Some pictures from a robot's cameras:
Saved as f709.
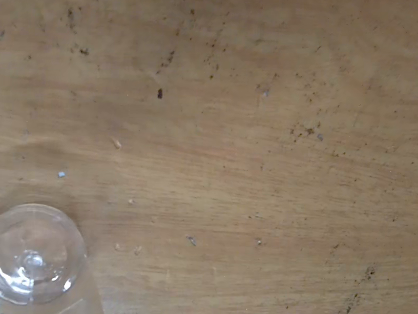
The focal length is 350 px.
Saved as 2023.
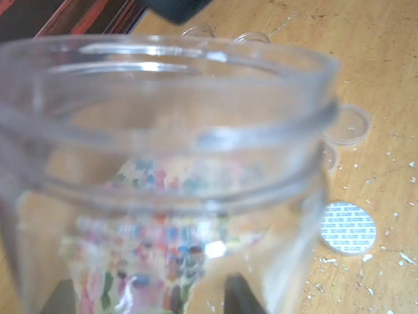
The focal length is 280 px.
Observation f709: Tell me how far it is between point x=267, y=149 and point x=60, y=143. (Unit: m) I get 0.110 m.
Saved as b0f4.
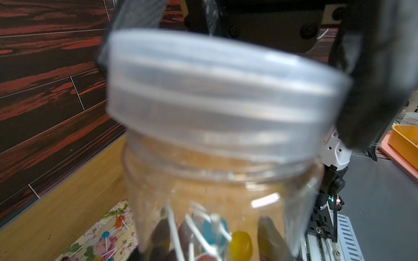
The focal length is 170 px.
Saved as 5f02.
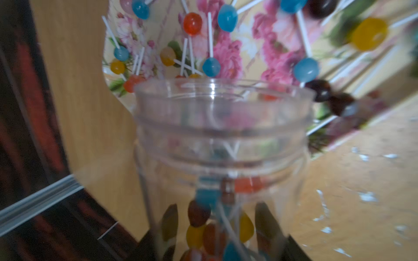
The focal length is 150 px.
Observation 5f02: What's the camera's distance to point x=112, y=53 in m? The camera is 0.161 m from point x=112, y=53.
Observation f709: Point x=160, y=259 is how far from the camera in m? 0.188 m from the camera.
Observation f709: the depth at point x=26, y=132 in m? Somewhere near 0.144 m.
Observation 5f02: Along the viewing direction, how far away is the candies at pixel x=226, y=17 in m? 0.099 m or so.
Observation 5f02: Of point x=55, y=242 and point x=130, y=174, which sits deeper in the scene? Point x=55, y=242.
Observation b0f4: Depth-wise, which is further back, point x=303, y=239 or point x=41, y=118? The more distant is point x=41, y=118.
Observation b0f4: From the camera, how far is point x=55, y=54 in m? 0.487 m, roughly.
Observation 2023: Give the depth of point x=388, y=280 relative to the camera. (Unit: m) Estimated at 0.333 m.
